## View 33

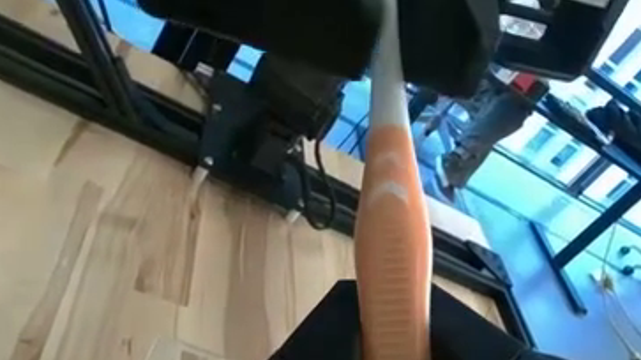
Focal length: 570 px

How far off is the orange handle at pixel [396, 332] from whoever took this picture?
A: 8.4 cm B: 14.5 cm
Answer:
A: 8.4 cm
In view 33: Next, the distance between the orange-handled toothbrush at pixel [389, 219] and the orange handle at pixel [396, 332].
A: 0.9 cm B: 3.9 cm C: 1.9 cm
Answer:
C: 1.9 cm
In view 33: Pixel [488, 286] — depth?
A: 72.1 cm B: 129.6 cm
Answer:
A: 72.1 cm
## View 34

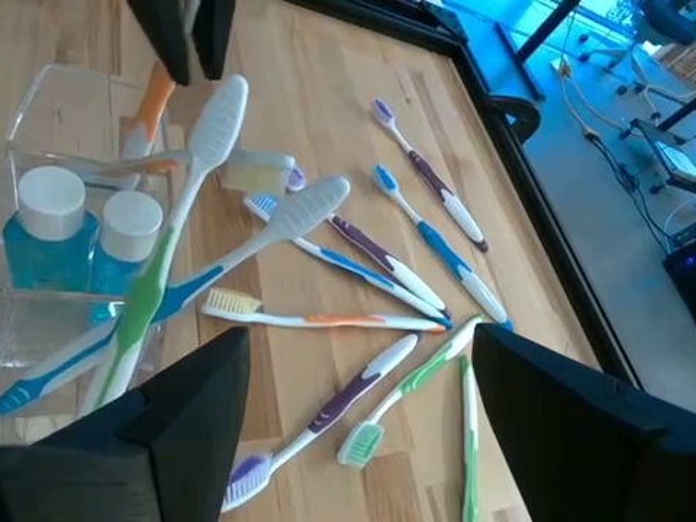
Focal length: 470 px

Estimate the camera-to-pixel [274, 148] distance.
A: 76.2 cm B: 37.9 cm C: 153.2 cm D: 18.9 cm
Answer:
B: 37.9 cm
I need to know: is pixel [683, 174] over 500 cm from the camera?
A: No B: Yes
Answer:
A: No
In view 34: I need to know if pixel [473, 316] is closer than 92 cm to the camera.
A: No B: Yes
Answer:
B: Yes
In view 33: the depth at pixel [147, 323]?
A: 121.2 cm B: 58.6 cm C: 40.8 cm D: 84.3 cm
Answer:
C: 40.8 cm
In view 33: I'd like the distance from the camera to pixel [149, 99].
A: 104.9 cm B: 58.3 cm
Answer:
B: 58.3 cm
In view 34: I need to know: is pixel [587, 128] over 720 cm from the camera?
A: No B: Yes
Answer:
A: No
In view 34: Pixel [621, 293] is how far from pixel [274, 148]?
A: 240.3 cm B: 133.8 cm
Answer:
A: 240.3 cm
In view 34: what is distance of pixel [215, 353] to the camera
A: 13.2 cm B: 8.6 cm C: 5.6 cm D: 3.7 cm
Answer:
B: 8.6 cm
